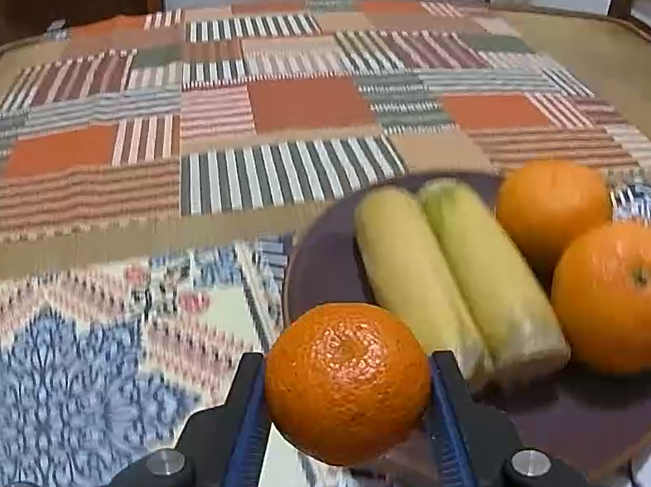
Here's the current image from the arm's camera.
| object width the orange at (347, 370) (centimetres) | 4 |
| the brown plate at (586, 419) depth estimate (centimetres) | 19 |
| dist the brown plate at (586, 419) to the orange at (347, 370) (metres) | 0.15 |
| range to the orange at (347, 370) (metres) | 0.10 |
